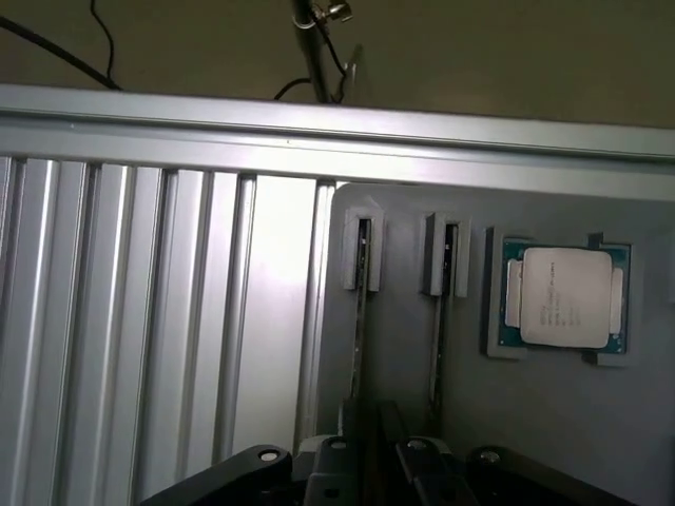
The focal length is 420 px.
**Question:** i need the depth for the grey tray at <406, 353>
**Answer:** 18.6 cm, roughly.

**Question:** Am I right that the surface at <288, 119> is closer to the camera than the square silver-topped processor chip at <565, 298>, or not? (yes/no)
**Answer:** No.

**Question:** Which is at a greater distance from the camera, the surface at <538, 91> or the surface at <644, 217>?
**Answer:** The surface at <538, 91>, I'd say.

**Question:** distance from camera to the ribbed aluminium table at <137, 315>?
**Answer:** 20.3 cm or so.

